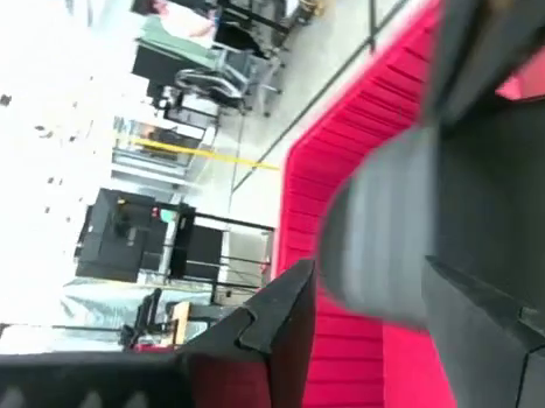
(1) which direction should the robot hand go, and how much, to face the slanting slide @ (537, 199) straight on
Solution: Right 6.4 cm; up 1.0 cm
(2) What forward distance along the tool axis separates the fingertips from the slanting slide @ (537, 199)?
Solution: 3.1 cm
